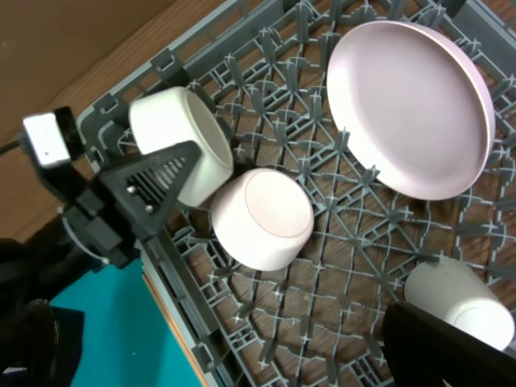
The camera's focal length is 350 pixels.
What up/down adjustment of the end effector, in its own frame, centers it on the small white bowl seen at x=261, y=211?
10.1 centimetres down
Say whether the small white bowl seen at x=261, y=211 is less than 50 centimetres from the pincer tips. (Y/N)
Y
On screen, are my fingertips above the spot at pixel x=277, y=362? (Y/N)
Y
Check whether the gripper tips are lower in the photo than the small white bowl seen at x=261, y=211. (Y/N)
Y
